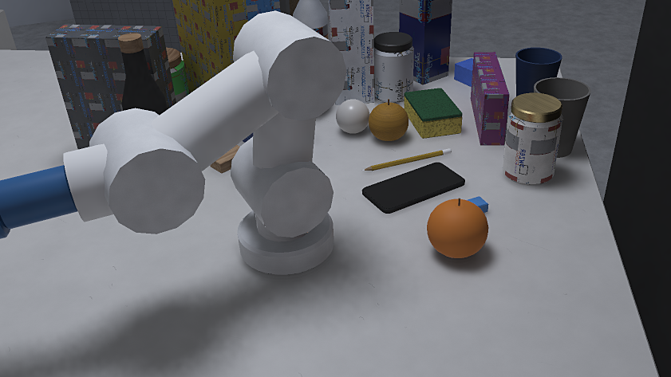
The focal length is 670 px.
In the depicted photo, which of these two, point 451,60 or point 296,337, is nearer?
point 296,337

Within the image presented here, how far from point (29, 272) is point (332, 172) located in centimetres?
44.0

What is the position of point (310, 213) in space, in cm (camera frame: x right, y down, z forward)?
(-2.9, 2.9, 79.2)

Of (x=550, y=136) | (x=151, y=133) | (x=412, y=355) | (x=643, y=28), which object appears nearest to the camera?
(x=151, y=133)

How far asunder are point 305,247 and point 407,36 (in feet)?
1.75

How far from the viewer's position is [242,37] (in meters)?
0.74

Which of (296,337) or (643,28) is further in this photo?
(643,28)

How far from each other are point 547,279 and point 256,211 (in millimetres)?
354

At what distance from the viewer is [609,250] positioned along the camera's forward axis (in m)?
0.83

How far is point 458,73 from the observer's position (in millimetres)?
1271

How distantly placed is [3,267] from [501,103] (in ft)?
2.42

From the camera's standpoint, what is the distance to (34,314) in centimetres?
77.9

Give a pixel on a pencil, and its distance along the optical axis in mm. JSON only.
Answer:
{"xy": [408, 159], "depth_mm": 1027}

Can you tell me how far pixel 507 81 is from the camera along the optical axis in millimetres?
1268

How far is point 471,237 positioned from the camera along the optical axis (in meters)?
0.79

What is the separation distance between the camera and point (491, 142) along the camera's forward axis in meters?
1.06

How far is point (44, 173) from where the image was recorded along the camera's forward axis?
64.2 centimetres

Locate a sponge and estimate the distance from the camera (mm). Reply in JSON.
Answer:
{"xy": [432, 112], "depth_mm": 1089}

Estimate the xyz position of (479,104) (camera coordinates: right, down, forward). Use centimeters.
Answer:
(23.3, -13.7, 108.4)

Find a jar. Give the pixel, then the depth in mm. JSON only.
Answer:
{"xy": [393, 66], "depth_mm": 1167}
